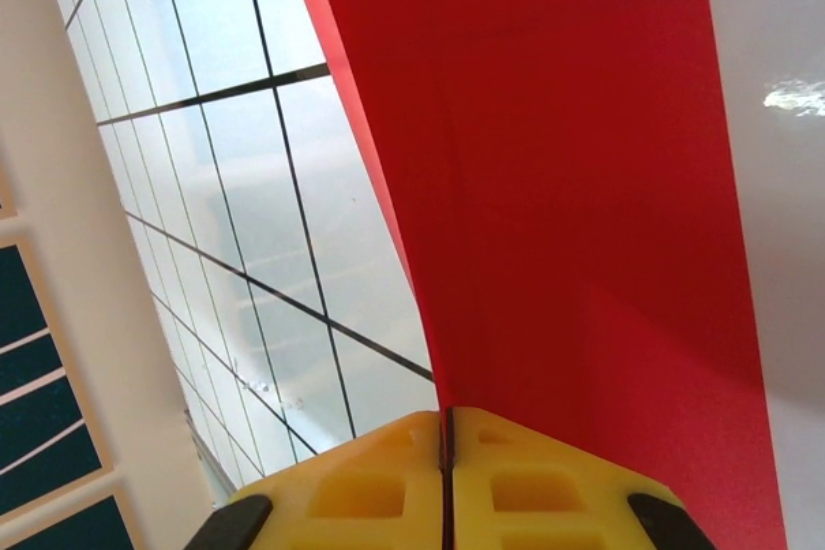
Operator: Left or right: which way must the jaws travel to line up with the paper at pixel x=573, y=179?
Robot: Confirmed: right.
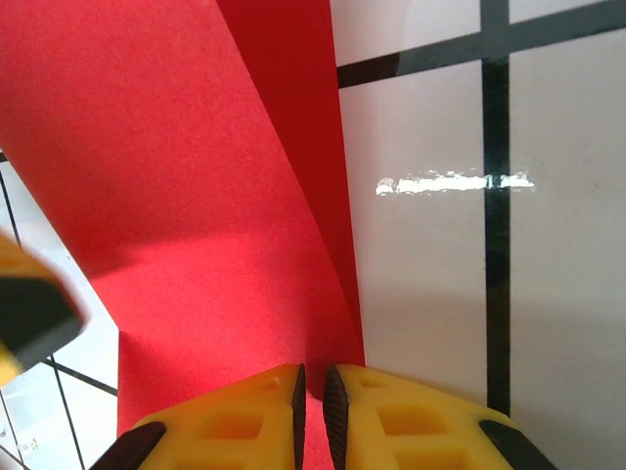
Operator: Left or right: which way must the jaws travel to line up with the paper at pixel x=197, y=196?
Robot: Confirmed: left.
